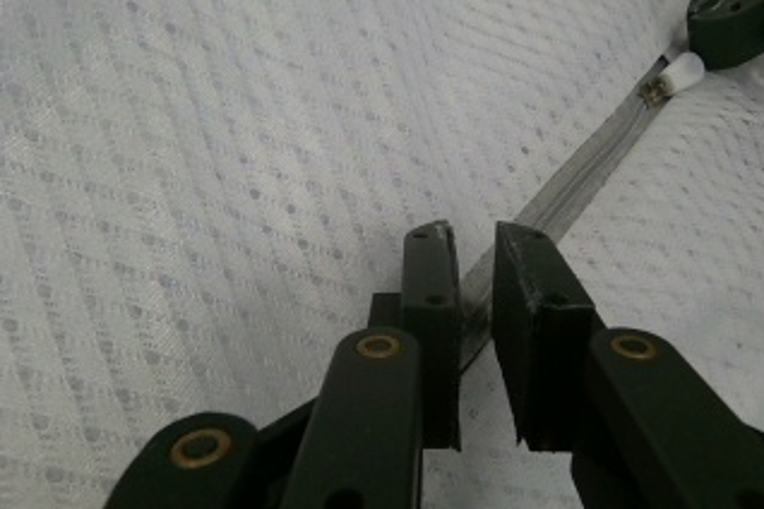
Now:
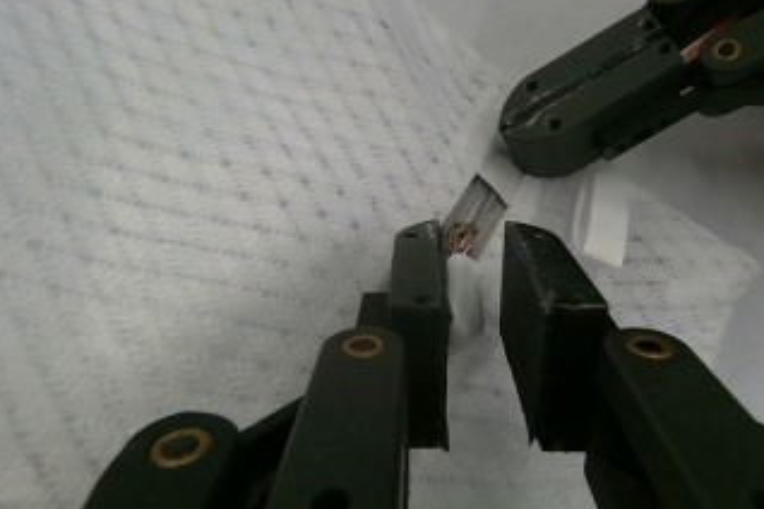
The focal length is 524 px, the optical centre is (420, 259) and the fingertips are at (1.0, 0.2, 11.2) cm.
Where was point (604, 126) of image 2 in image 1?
out of view
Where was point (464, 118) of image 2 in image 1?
[655, 14]
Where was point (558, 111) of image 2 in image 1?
out of view
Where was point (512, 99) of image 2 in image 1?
out of view
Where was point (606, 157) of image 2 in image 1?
out of view
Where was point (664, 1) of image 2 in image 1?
out of view
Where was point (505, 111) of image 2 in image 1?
[693, 2]
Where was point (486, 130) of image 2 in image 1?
[670, 28]
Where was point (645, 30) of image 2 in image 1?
out of view
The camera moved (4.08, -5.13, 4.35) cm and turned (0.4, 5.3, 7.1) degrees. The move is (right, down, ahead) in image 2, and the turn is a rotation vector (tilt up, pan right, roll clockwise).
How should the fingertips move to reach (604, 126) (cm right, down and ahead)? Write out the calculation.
In image 1: out of view, so can't triangulate
Depth by eye ≈ 11.9 cm
Right of the camera = (x − centre x) × depth ÷ focal length = (604 − 420) × 11.9 ÷ 524 = 4.2 cm
Down from the camera = (y − centre y) × depth ÷ focal length = (126 − 259) × 11.9 ÷ 524 = -3.0 cm
From the fingertips = (right, down, depth) − fingertips = (4.2, -3.0, 11.9) − (1.0, 0.2, 11.2) = (3.2, -3.2, 0.7) cm
Would closing now pinch that exact spot? no
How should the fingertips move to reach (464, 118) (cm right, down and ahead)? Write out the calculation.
In image 1: (655, 14)
Lens distortion: small
With the camera's turn undone = (655, 14) rotated by (-0.4, -5.3, -7.1) degrees = (568, 3)
Disparity in y = 3 − 118 = -115 px
Pixels from centre = 3 − 259 = -256 px
Depth = (focal length × move down − pixels from centre × move ahead) ÷ disparity = (524 × (-5.13) − (-256) × 4.35) ÷ (-115) = (-2688.12 − (-1113.6)) ÷ (-115) = -1574.52 ÷ (-115) = 13.7 cm
Right of the camera = (x − centre x) × depth ÷ focal length = (464 − 420) × 13.7 ÷ 524 = 1.2 cm
Down from the camera = (y − centre y) × depth ÷ focal length = (118 − 259) × 13.7 ÷ 524 = -3.7 cm
From the fingertips = (right, down, depth) − fingertips = (1.2, -3.7, 13.7) − (1.0, 0.2, 11.2) = (0.2, -3.9, 2.5) cm
Would closing now pinch that exact spot? no
